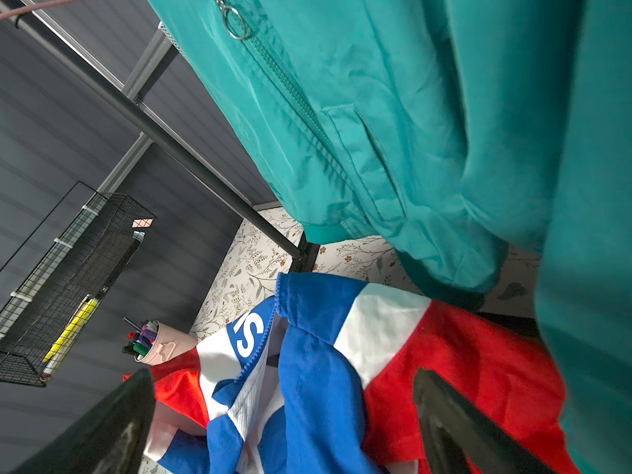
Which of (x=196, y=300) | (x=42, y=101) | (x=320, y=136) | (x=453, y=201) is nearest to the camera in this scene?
(x=453, y=201)

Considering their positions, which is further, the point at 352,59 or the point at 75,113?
the point at 75,113

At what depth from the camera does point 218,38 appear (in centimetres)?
21.5

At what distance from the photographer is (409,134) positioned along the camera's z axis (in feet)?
0.511

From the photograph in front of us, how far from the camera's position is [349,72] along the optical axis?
0.484ft

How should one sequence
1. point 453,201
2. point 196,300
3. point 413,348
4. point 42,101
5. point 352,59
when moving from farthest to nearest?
point 196,300 → point 42,101 → point 413,348 → point 453,201 → point 352,59

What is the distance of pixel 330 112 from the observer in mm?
177

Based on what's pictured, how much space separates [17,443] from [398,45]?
0.910m

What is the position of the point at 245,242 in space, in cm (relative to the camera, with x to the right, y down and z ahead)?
(-22.7, 1.6, 81.3)

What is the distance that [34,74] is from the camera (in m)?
0.532

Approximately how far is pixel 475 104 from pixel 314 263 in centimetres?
51.4

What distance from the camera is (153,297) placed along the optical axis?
2.340ft

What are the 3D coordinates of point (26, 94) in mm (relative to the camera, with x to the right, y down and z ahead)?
(-647, -296, 521)

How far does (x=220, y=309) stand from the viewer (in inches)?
27.88

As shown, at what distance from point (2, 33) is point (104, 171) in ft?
1.022

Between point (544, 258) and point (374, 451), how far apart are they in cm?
16.3

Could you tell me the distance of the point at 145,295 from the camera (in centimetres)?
69.8

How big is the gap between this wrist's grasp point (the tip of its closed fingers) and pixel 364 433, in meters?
0.125

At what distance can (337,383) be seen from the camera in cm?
18.6

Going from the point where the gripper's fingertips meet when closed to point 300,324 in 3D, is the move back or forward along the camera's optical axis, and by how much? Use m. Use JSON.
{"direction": "forward", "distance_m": 0.108}

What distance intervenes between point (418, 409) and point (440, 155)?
0.113m

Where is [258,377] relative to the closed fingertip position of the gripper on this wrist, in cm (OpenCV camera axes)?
(-4.9, 8.1, 16.6)

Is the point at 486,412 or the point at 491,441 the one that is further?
the point at 486,412

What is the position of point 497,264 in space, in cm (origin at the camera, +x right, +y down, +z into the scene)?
(13.1, 1.9, 21.0)

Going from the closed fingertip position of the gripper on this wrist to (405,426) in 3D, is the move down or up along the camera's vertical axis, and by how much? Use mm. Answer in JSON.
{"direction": "down", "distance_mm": 69}

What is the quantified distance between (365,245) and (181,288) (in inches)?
22.64
